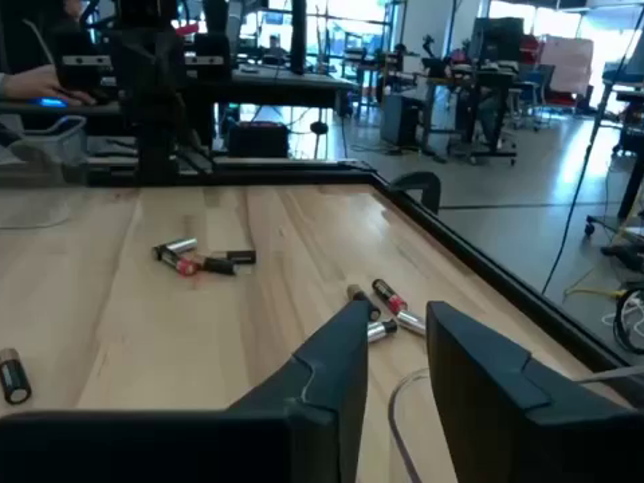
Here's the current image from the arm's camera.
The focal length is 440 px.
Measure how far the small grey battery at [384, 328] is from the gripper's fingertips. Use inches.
Looks like 11 in.
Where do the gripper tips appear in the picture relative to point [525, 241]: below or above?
The gripper tips appear below point [525, 241] in the picture.
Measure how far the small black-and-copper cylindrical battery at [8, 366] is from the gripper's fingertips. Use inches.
Looks like 12 in.
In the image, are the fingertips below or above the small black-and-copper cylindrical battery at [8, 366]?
The fingertips appear above the small black-and-copper cylindrical battery at [8, 366] in the image.
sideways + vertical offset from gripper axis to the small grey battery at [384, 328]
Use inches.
The gripper should go 1 in to the right and 6 in down.
